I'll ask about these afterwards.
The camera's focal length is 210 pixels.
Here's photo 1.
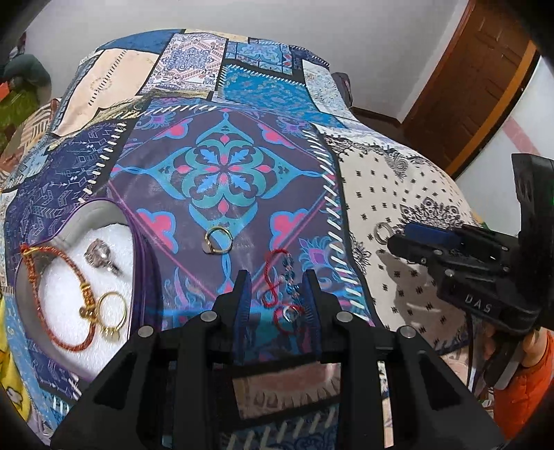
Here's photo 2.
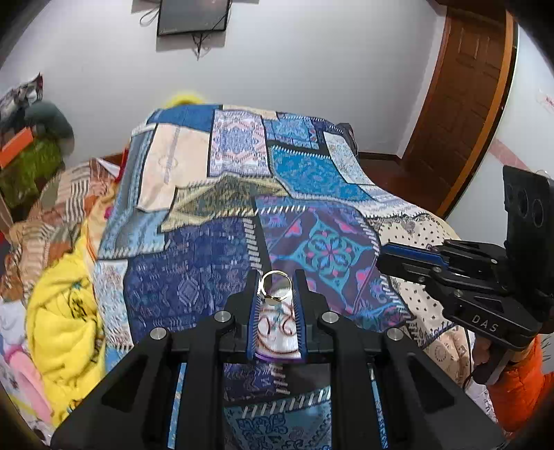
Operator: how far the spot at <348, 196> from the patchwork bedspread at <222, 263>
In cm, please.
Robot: 38.4 cm.
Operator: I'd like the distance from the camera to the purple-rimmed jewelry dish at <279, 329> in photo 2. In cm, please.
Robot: 20.0 cm.
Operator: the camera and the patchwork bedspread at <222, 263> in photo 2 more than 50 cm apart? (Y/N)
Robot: N.
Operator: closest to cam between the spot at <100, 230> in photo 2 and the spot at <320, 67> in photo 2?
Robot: The spot at <100, 230> in photo 2.
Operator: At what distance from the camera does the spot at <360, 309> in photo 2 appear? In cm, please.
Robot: 26.0 cm.
